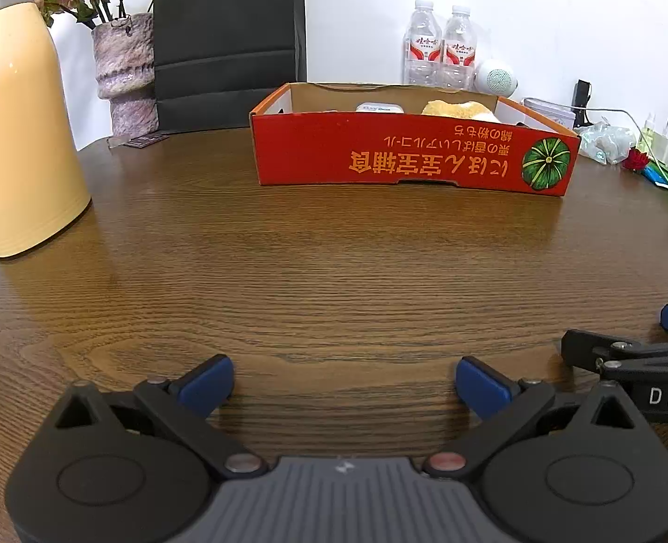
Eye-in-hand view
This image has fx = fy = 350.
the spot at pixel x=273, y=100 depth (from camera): 35.4 centimeters
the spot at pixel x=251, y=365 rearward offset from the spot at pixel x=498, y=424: 9.2 centimeters
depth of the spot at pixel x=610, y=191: 35.2 centimeters
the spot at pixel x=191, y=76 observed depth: 47.5 centimeters
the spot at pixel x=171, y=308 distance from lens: 19.3 centimeters
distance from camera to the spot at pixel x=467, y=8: 44.9 centimeters
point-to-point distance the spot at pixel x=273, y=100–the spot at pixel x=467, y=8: 41.6 centimeters
